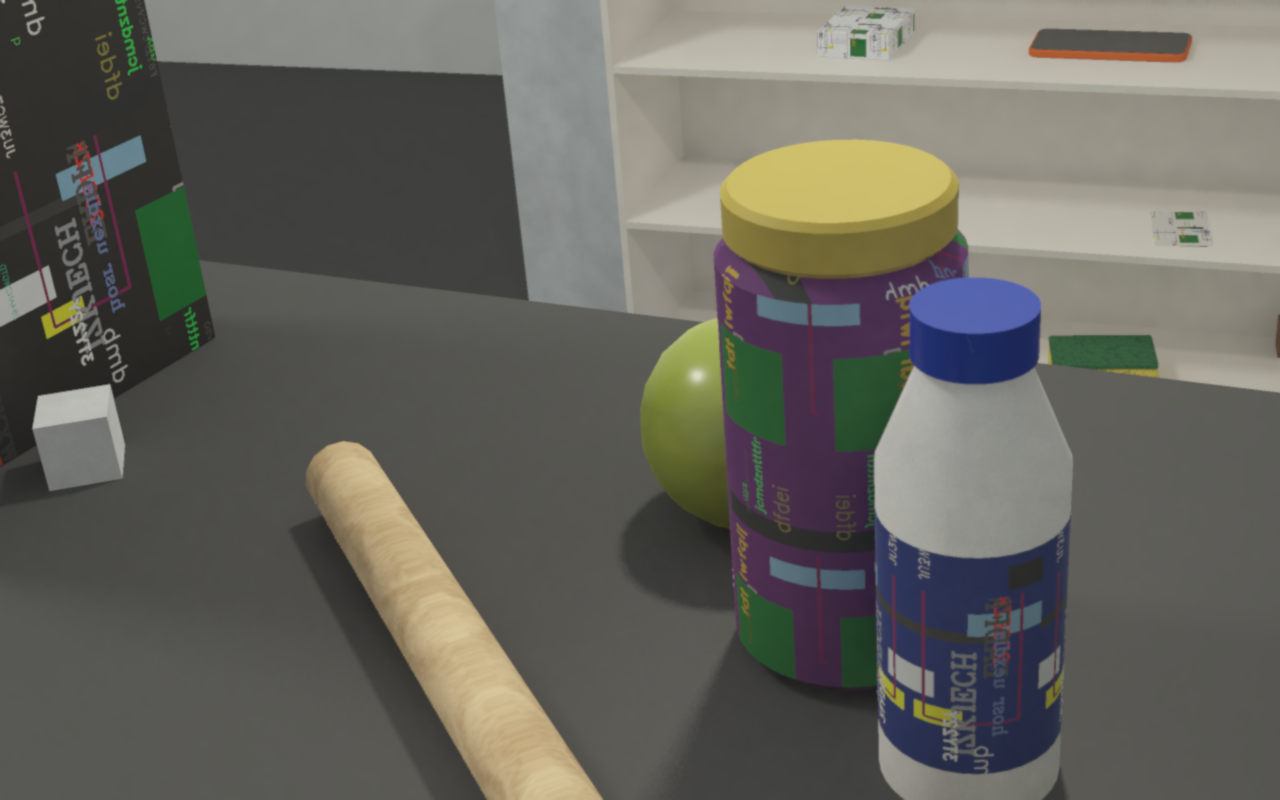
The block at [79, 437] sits sixty-three centimetres from the camera.
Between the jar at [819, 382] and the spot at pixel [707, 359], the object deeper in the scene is the spot at pixel [707, 359].
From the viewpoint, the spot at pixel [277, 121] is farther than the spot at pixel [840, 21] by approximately one hundred fifty-five centimetres.
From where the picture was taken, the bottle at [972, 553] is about forty-two centimetres away.
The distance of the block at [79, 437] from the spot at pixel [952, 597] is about thirty-five centimetres.
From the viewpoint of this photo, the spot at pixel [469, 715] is forty-seven centimetres away.
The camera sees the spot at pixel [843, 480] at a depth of forty-seven centimetres.
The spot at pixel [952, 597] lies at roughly forty-two centimetres from the camera.
